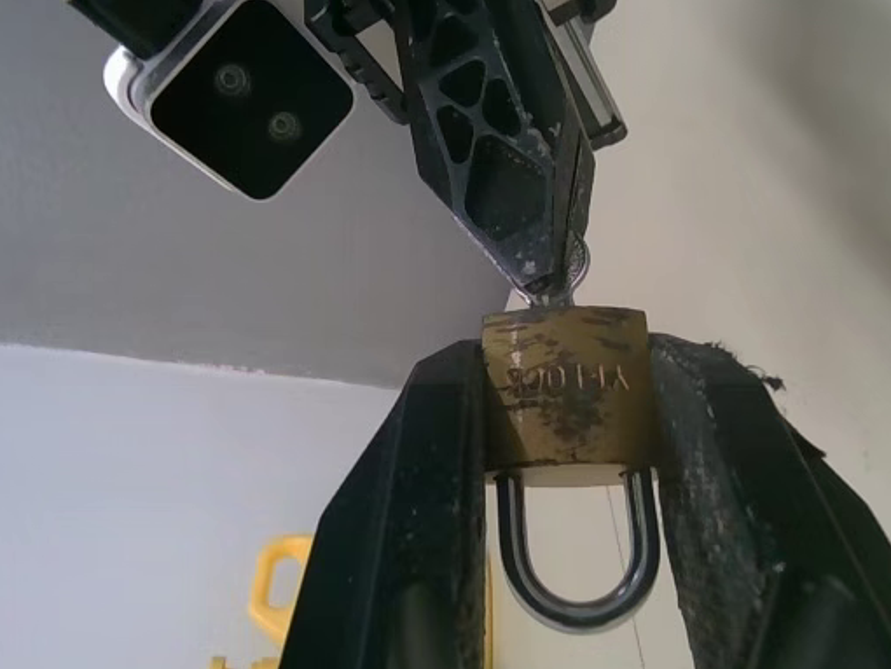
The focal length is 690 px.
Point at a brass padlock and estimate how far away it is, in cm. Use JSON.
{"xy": [570, 420], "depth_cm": 8.7}
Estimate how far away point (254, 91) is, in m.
0.17
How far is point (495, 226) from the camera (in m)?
0.10
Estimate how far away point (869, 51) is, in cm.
22.7
